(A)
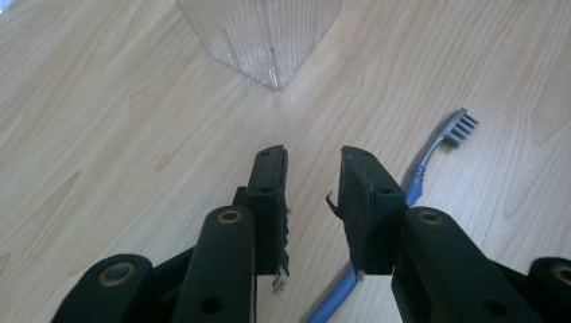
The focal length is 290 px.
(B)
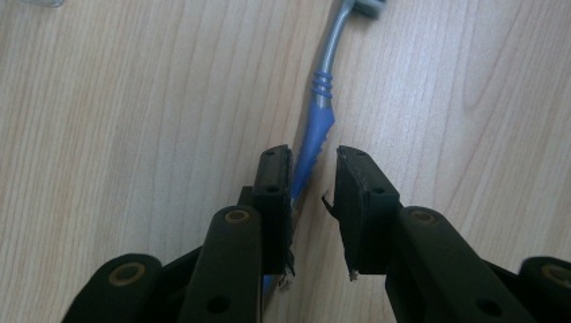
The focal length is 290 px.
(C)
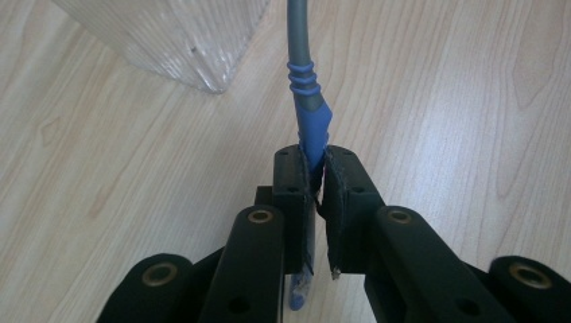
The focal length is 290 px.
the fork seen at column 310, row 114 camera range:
3.6 inches
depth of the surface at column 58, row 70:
8.2 inches
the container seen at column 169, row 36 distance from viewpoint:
5.4 inches
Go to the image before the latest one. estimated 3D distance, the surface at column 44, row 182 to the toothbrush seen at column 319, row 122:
5.0 inches
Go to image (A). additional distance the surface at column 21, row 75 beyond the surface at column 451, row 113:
1.8 inches
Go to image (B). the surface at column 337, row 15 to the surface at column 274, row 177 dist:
2.9 inches
